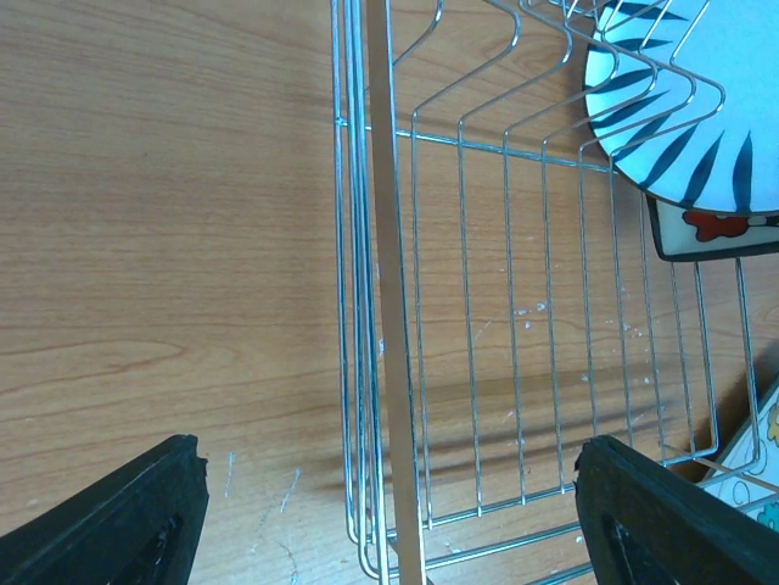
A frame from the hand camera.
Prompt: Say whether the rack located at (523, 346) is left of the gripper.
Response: No

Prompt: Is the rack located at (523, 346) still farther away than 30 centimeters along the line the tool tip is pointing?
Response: No

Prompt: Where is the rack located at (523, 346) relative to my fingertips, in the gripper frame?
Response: Right 8.3 centimeters, down 8.3 centimeters, forward 18.6 centimeters

